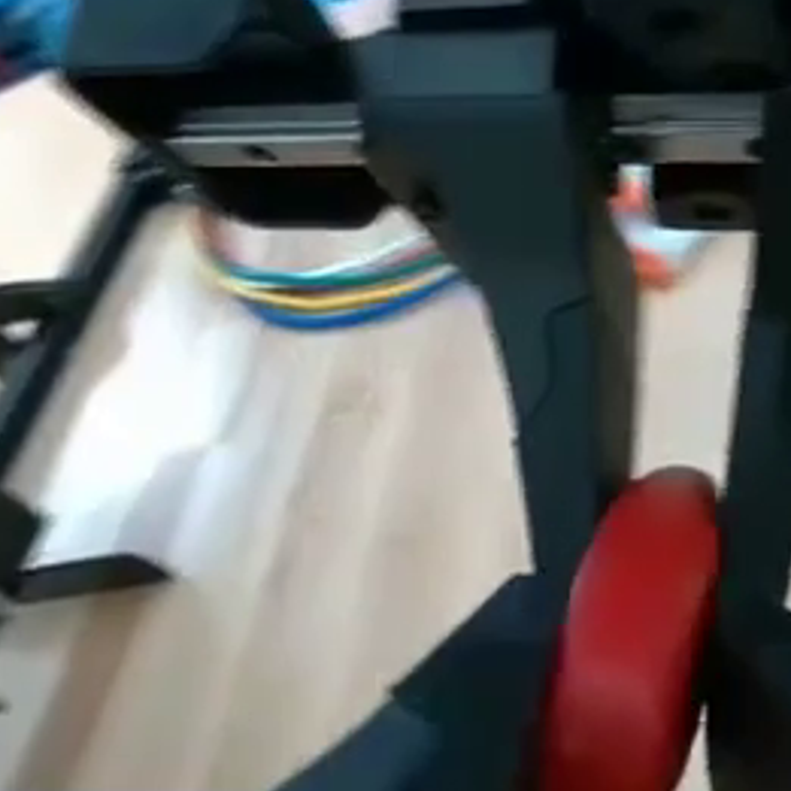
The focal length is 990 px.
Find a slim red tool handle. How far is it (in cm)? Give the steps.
Position in the image: (619, 713)
Opposite edges: (563, 647), (694, 673)
Apparent size = √((694 − 563)² + (673 − 647)²) = 134 px
True size ≈ 1.2 cm
Depth = focal length × true size ÷ apparent size = 990 × 1.2 ÷ 134 = 8.9 cm
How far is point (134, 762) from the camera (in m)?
0.339
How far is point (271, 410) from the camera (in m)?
0.429
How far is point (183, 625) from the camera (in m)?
0.370
